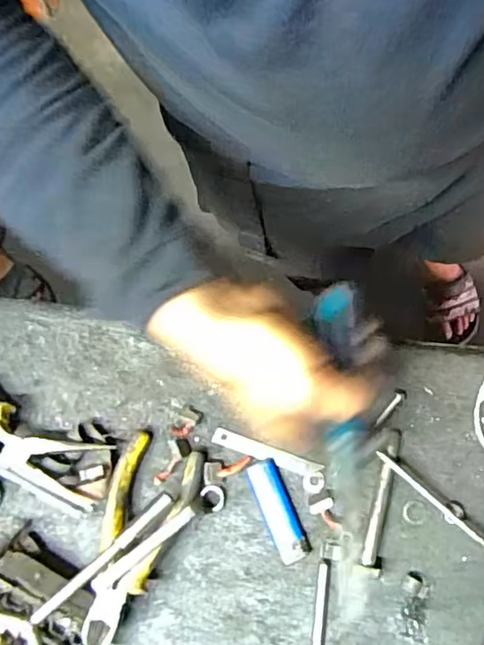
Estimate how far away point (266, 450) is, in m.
0.472
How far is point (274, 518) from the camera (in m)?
0.453
